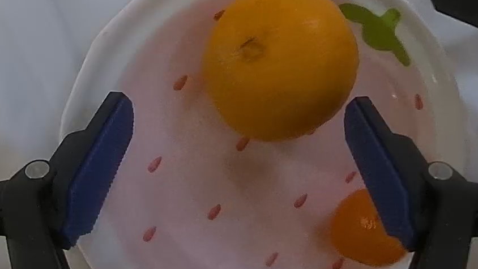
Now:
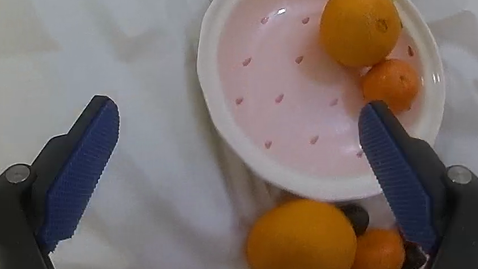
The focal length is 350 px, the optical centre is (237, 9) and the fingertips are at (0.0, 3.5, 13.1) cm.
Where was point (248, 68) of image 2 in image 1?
[158, 174]
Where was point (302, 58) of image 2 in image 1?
[246, 140]
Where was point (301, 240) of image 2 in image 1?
out of view
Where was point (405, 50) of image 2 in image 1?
[411, 101]
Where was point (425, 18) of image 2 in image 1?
[441, 41]
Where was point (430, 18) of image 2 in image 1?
[448, 38]
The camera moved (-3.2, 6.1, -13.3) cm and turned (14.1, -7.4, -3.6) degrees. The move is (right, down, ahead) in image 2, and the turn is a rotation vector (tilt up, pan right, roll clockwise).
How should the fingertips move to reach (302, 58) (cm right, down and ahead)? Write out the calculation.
In image 1: (246, 140)
Lens distortion: small
Without the rotation = (246, 140) rotated by (-14.1, 7.4, 3.6) degrees = (284, 255)
Disparity in y = 255 - 58 = 197 px
Pixels from centre = 255 - 9 = 246 px
Depth = (focal length * move down - pixels from centre * move ahead) / disparity = (350 * 6.1 - 246 * (-13.3)) / 197 = (2135 - (-3271.8)) / 197 = 5406.8 / 197 = 27.4 cm
Right of the camera = (x - centre x) * depth / focal length = (302 - 237) * 27.4 / 350 = 5.1 cm
Down from the camera = (y - centre y) * depth / focal length = (58 - 9) * 27.4 / 350 = 3.8 cm
Offset = (right, down, depth) - fingertips = (5.1, 3.8, 27.4) - (0.0, 3.5, 13.1) = (5.1, 0.3, 14.3) cm
If I closed now, would that point be between the fingertips? no
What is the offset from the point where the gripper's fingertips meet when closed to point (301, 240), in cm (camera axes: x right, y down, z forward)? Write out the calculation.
In image 1: out of view, so can't triangulate
Depth by eye ≈ 15.9 cm
Right of the camera ≈ 3.5 cm
Down from the camera ≈ 12.7 cm
Offset = (right, down, depth) - fingertips = (3.5, 12.7, 15.9) - (0.0, 3.5, 13.1) = (3.5, 9.2, 2.8) cm
If I closed now, would that point be between the fingertips? no
